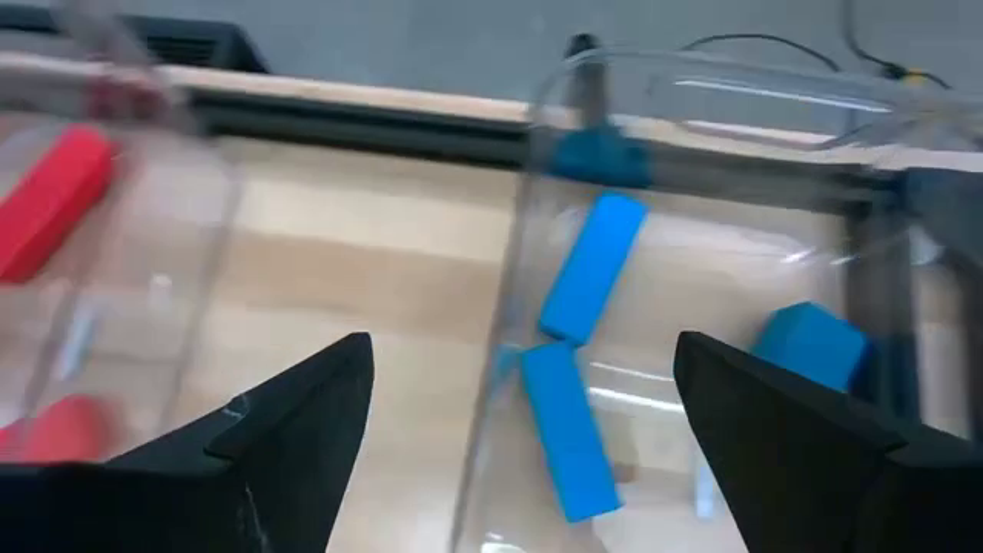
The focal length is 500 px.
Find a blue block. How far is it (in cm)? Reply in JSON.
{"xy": [581, 473], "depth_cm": 21.3}
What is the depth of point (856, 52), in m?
1.25
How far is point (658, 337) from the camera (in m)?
0.25
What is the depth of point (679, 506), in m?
0.23
